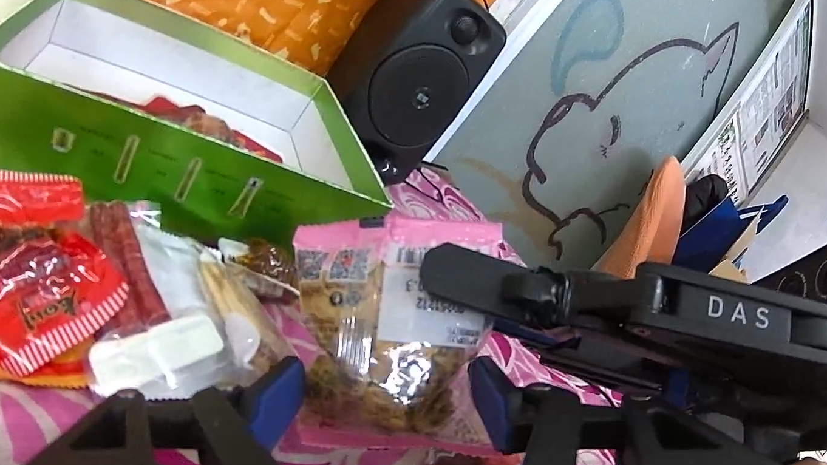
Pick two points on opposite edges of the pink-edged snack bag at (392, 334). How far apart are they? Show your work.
Real size ≈ 7.6 cm
Edge pixels: (387, 446), (399, 215)
Size in the image = √((399 − 387)² + (446 − 215)²) = 231 px
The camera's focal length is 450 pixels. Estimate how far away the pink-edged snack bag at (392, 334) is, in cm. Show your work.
Distance = focal length × real size / size in the image = 450 × 7.6 / 231 = 14.8 cm
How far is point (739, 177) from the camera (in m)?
1.54
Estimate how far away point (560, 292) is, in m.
0.12
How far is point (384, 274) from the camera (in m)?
0.14
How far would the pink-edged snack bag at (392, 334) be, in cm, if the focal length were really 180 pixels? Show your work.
Distance = focal length × real size / size in the image = 180 × 7.6 / 231 = 5.9 cm
